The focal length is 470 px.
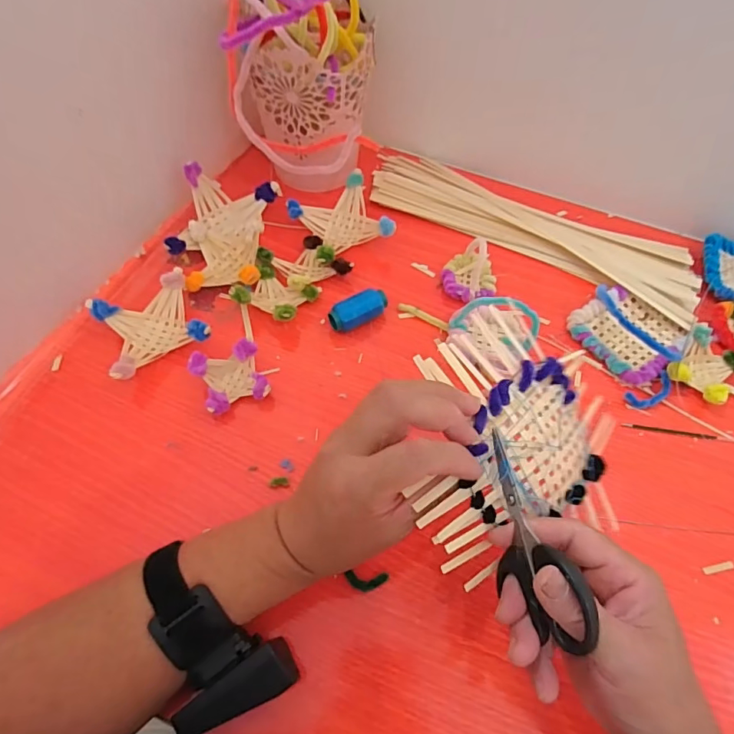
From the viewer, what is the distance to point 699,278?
486 mm

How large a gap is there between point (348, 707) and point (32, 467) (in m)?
0.296

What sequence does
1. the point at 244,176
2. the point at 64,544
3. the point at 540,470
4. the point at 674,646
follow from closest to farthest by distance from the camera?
the point at 674,646
the point at 540,470
the point at 64,544
the point at 244,176

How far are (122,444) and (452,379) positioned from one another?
270mm

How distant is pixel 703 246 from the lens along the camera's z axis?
0.503m

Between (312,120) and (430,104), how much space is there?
22.7cm

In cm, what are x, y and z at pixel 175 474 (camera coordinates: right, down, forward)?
(-14.9, 8.6, 36.2)

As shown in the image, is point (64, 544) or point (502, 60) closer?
point (64, 544)

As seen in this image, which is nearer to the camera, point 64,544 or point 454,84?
point 64,544

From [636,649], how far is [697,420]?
273 millimetres

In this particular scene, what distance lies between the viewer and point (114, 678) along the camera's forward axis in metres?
0.231

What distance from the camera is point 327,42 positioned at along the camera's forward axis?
1.410 feet

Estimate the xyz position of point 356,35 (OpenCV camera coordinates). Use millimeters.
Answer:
(-9, -286, 456)

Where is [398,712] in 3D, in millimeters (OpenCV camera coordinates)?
(20, 224, 279)

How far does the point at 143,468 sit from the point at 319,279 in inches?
9.26

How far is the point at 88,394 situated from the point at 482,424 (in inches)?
13.21

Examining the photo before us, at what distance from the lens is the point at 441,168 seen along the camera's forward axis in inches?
22.60

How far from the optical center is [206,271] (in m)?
0.478

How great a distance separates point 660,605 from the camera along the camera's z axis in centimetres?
21.9

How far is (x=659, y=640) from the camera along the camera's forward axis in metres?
0.205

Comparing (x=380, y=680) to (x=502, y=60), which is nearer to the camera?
(x=380, y=680)

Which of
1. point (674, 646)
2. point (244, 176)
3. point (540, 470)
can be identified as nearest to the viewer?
point (674, 646)

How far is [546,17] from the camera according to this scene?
0.563 meters
